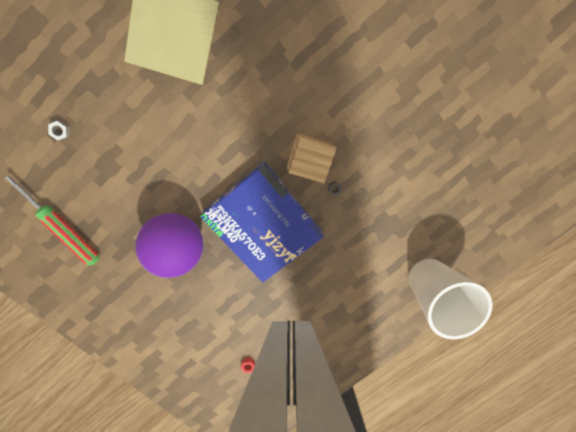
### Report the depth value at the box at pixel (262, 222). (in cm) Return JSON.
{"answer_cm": 37.3}

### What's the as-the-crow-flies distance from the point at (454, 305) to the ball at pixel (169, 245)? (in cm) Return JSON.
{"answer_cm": 32.3}

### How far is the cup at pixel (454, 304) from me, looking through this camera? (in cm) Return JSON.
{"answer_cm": 40.3}

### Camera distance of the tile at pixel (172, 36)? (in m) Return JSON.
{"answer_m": 0.326}

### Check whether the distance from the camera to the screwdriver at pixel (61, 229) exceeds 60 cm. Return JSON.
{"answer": false}

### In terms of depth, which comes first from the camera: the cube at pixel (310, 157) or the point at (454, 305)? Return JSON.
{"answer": "cube at pixel (310, 157)"}

